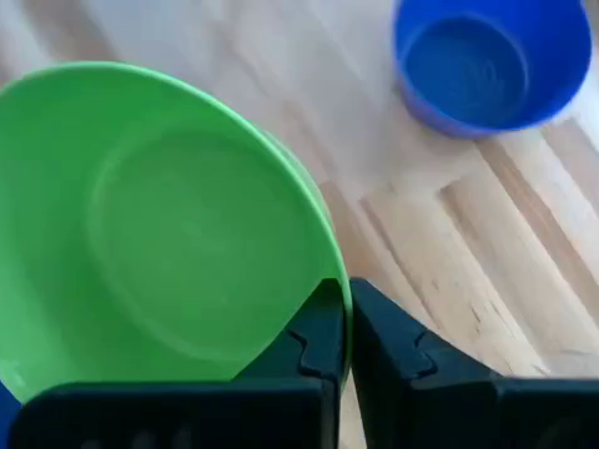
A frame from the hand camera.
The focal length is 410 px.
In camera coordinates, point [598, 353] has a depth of 0.25 m.
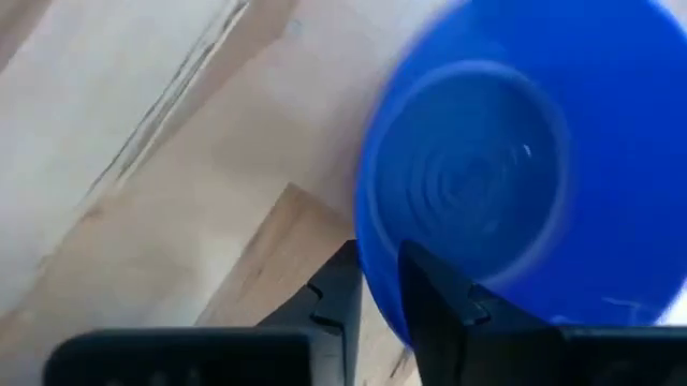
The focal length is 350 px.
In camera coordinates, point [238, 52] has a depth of 0.11 m.
